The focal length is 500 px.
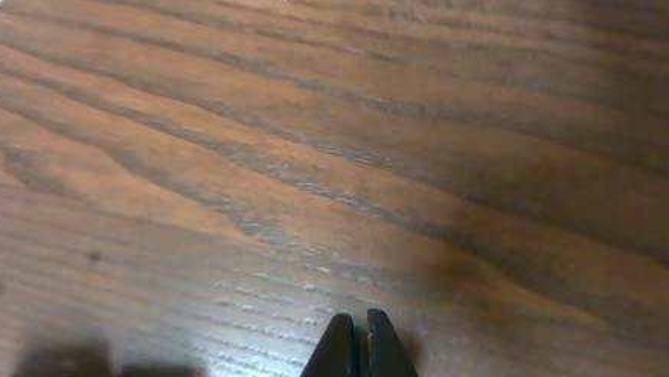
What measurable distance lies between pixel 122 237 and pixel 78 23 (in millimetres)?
85

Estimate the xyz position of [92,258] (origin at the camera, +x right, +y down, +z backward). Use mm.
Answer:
(-83, 24, -173)

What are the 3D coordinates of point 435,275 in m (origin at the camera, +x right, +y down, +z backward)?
(0.031, 0.026, -0.150)

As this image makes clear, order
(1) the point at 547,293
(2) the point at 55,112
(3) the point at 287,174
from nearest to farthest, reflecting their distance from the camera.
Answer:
1. (1) the point at 547,293
2. (3) the point at 287,174
3. (2) the point at 55,112

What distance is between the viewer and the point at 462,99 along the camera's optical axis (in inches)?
6.13

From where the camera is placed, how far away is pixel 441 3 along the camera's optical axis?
0.161 meters

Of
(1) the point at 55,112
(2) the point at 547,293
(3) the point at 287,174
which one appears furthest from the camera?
(1) the point at 55,112

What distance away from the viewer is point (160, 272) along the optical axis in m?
0.167

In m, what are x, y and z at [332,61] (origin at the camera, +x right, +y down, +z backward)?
(0.000, -0.043, -0.166)

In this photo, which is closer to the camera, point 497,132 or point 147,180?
point 497,132

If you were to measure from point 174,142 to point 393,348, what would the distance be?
0.123 meters

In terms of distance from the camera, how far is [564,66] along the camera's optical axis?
15.1cm

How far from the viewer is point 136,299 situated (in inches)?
6.60

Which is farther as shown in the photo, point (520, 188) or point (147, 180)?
point (147, 180)

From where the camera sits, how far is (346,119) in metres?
0.162

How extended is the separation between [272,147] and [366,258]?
1.90 inches

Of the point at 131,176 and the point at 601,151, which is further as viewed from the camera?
the point at 131,176

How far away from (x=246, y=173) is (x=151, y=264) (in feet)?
0.145

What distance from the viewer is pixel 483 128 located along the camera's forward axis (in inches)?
6.03

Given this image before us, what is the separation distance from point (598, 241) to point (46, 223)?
18.3 cm

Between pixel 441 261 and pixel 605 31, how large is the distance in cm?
8.9

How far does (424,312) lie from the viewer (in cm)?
14.9

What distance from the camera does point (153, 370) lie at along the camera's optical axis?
0.535ft
